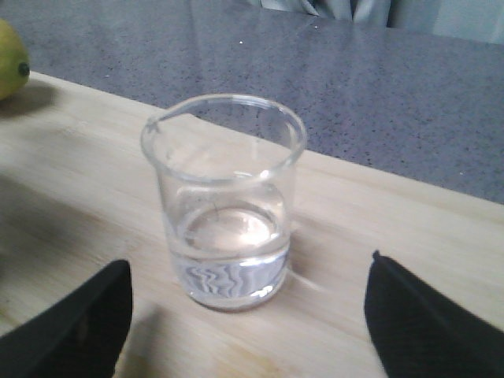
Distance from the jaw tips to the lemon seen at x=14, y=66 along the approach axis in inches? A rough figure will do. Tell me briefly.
6 in.
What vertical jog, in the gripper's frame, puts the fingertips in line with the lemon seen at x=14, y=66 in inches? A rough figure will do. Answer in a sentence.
Moving 2 in up aligns it.
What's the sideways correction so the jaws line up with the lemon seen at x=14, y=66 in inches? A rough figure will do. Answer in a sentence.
My estimate is 6 in left.
